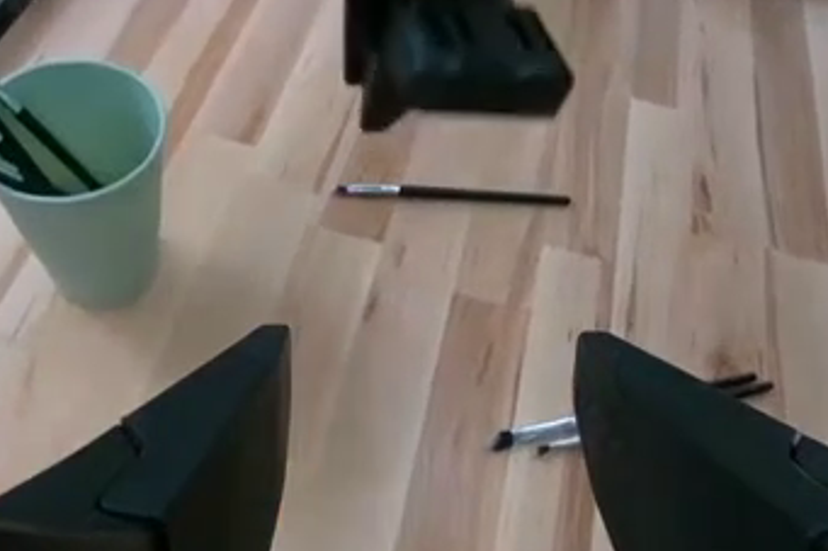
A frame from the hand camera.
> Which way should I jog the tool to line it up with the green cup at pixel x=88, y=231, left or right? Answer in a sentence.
Compared with the jaws, the green cup at pixel x=88, y=231 is off to the left.
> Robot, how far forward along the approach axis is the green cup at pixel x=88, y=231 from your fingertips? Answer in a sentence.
The fingertips would draw even with the green cup at pixel x=88, y=231 after a forward move of 22.6 cm.
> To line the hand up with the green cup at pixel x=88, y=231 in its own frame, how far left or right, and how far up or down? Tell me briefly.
Shift 13.2 cm left and 5.7 cm down.
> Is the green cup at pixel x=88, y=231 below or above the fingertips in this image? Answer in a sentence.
The green cup at pixel x=88, y=231 appears above the fingertips in the image.
